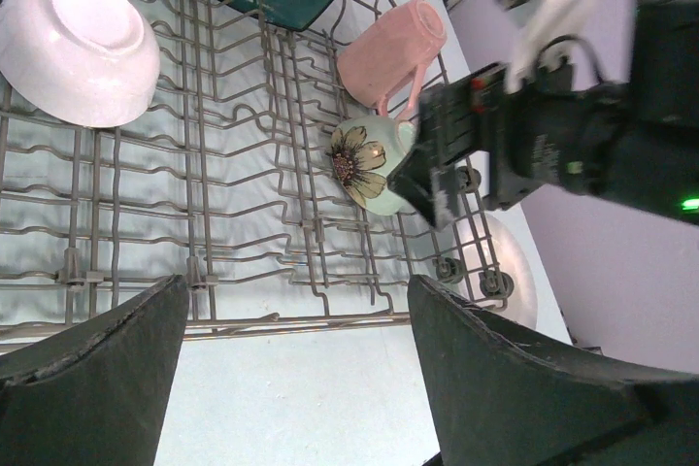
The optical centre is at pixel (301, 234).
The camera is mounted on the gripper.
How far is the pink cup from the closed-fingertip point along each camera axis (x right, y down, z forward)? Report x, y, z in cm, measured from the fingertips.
(9.6, -21.2, 31.5)
